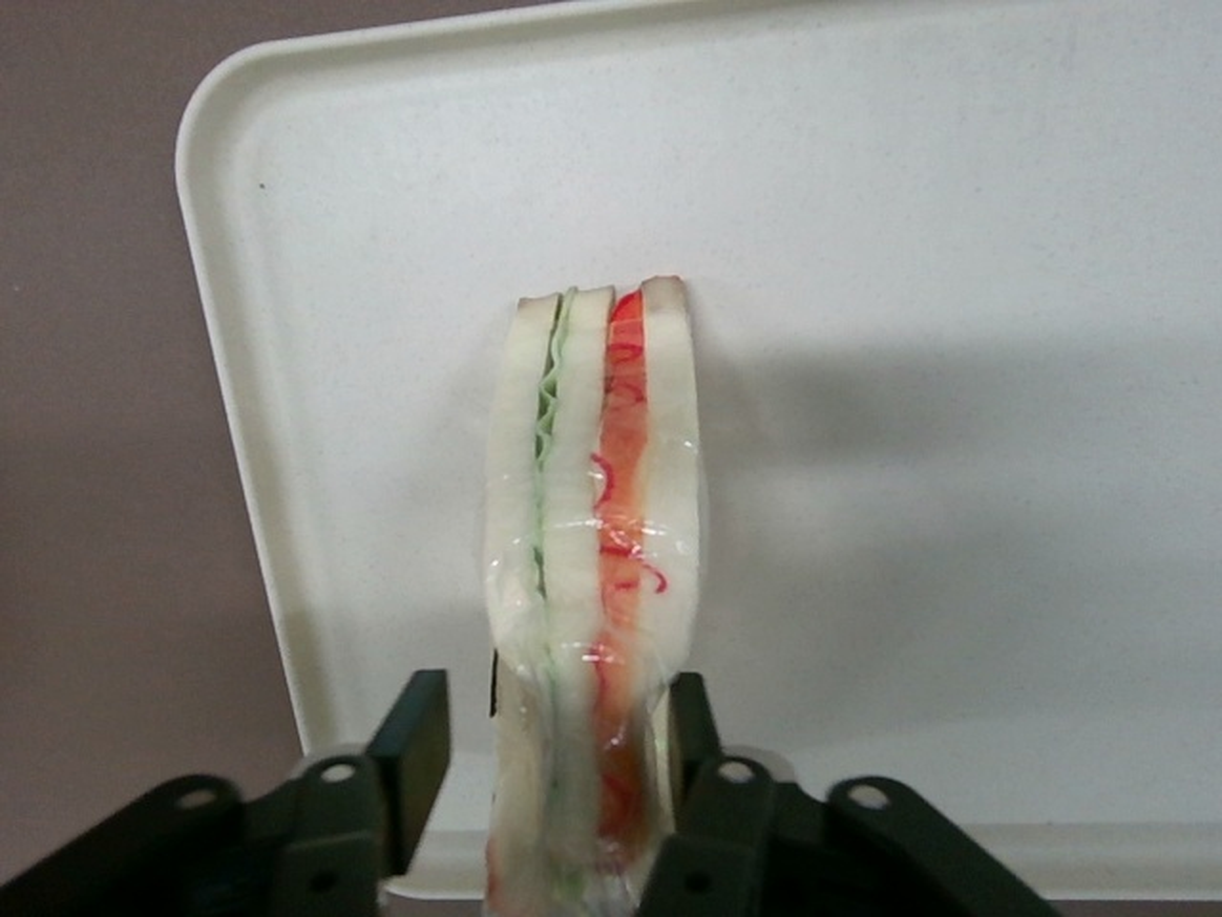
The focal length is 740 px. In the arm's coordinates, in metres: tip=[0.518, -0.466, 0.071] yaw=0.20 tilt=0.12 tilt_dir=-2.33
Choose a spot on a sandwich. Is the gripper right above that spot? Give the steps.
Sandwich: at (589, 554)
Going straight down, the gripper lands at: (561, 705)
Error right in the picture ≈ 0.007 m
Error up in the picture ≈ 0.036 m
Picture right, in the arm's axes = (cos(yaw), sin(yaw)) = (cos(0.20), sin(0.20)) = (0.980, 0.199)
Picture up, in the arm's axes = (-sin(yaw), cos(yaw)) = (-0.199, 0.980)
Move = error right · picture right + error up · picture up = 0.007 · (0.980, 0.199) + 0.036 · (-0.199, 0.980) = (0.000, 0.037) m
Goal = tip + move = (0.518, -0.466) + (0.000, 0.037) = (0.518, -0.429) m
Distance to move = √(0.000² + 0.037²) = 0.037 m
Lined up (within 0.02 m)? 0.037 ≥ 0.02, so no
